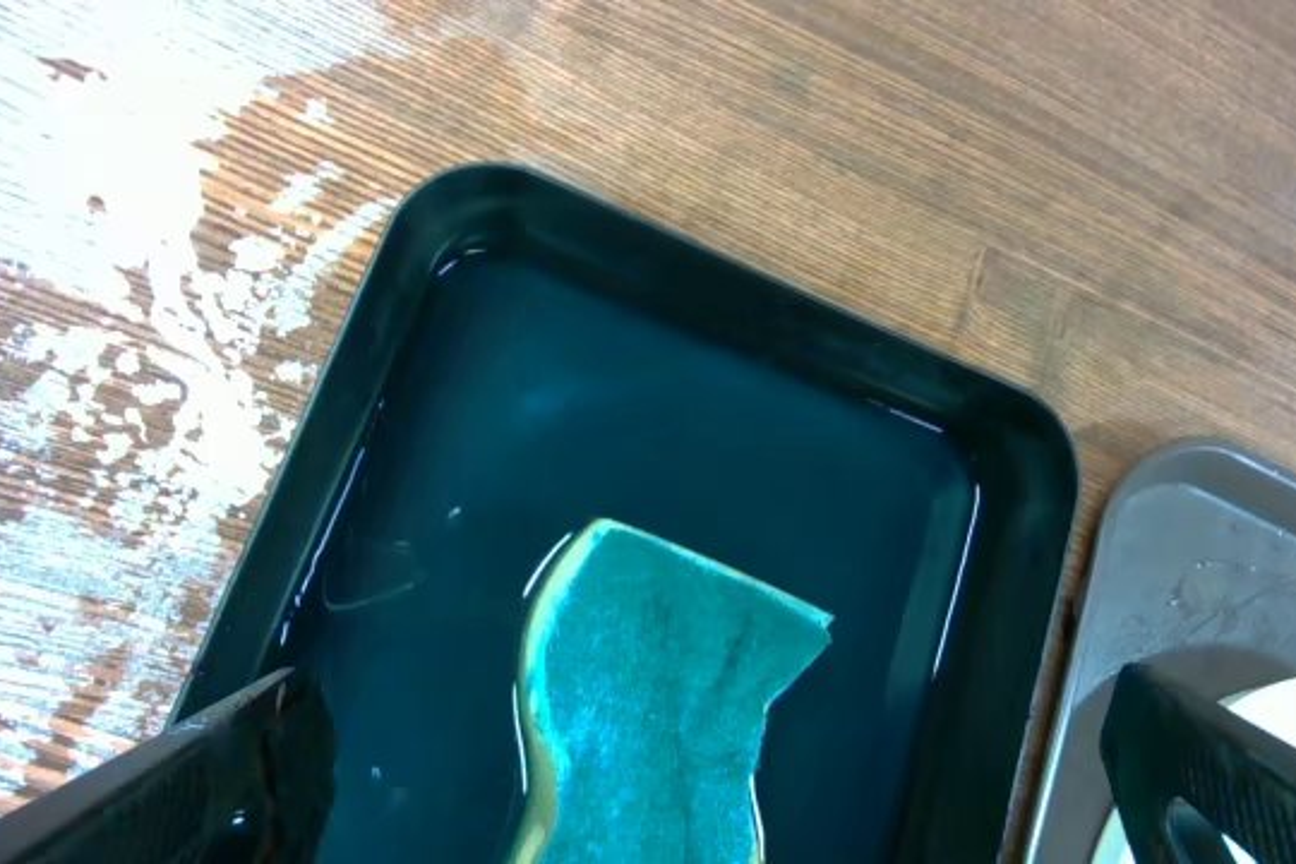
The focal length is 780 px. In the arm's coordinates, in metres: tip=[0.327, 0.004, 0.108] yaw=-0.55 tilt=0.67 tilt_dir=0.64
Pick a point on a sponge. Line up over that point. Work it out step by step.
Sponge: pixel (663, 685)
Going straight down, the gripper lands at: (607, 639)
Gap right in the image ≈ 0.014 m
Gap up in the image ≈ -0.011 m
Image right, in the arm's axes = (cos(yaw), sin(yaw)) = (cos(-0.55), sin(-0.55)) = (0.853, -0.523)
Image up, in the arm's axes = (-sin(yaw), cos(yaw)) = (0.523, 0.853)
Move = gap right × image right + gap up × image up = 0.014 × (0.853, -0.523) + (-0.011) × (0.523, 0.853) = (0.006, -0.017) m
Target = tip + move = (0.327, 0.004) + (0.006, -0.017) = (0.333, -0.013) m
Distance to move = √(0.006² + (-0.017)²) = 0.018 m
Lined up before the move (within 0.02 m)? 0.018 < 0.02, so yes
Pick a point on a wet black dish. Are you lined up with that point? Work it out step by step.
Wet black dish: pixel (738, 277)
Going straight down, the gripper lands at: (607, 639)
Gap right in the image ≈ 0.029 m
Gap up in the image ≈ 0.087 m
Image right, in the arm's axes = (cos(yaw), sin(yaw)) = (cos(-0.55), sin(-0.55)) = (0.853, -0.523)
Image up, in the arm's axes = (-sin(yaw), cos(yaw)) = (0.523, 0.853)
Move = gap right × image right + gap up × image up = 0.029 × (0.853, -0.523) + 0.087 × (0.523, 0.853) = (0.070, 0.059) m
Target = tip + move = (0.327, 0.004) + (0.070, 0.059) = (0.397, 0.063) m
Distance to move = √(0.070² + 0.059²) = 0.092 m
Lined up (within 0.02 m)? 0.092 ≥ 0.02, so no
